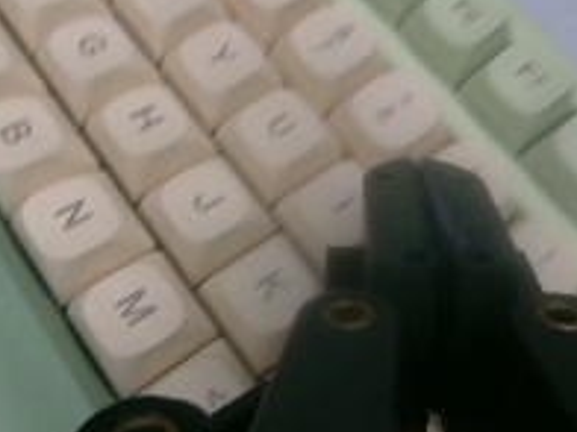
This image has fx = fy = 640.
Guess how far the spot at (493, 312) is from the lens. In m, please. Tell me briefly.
Measured from the camera, the spot at (493, 312) is 0.074 meters away.
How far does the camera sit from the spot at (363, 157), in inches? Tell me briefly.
In camera coordinates, the spot at (363, 157) has a depth of 4.6 inches.
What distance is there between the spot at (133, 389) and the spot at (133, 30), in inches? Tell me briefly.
Going straight from the spot at (133, 389) to the spot at (133, 30) covers 2.8 inches.
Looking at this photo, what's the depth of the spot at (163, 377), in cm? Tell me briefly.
The camera is separated from the spot at (163, 377) by 9.8 centimeters.
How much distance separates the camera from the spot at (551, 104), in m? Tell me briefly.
From where the picture was taken, the spot at (551, 104) is about 0.117 meters away.
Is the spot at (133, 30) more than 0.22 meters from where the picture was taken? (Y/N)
N
